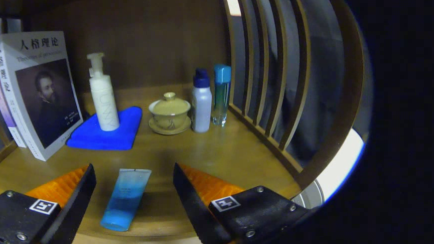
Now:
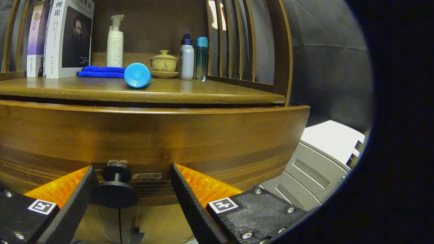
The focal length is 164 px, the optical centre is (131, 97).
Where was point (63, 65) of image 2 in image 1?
[45, 145]
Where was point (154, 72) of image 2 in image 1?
[159, 129]
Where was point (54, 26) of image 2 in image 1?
[13, 107]
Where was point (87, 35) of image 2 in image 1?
[64, 84]
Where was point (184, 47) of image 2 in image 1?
[198, 92]
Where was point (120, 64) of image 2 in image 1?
[113, 122]
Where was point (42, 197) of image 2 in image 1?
on the gripper
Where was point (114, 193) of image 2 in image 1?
out of view
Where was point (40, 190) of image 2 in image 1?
on the gripper
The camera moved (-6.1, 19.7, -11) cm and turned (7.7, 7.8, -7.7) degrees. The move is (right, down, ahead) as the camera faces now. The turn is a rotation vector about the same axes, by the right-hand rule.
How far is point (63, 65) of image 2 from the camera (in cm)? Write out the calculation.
Match in image 1: (45, 145)
Lens distortion: too large to triangulate
Depth by eye ≈ 34.6 cm
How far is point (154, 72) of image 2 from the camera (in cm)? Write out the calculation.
Match in image 1: (159, 129)
Lens distortion: too large to triangulate
Depth by eye ≈ 41.3 cm
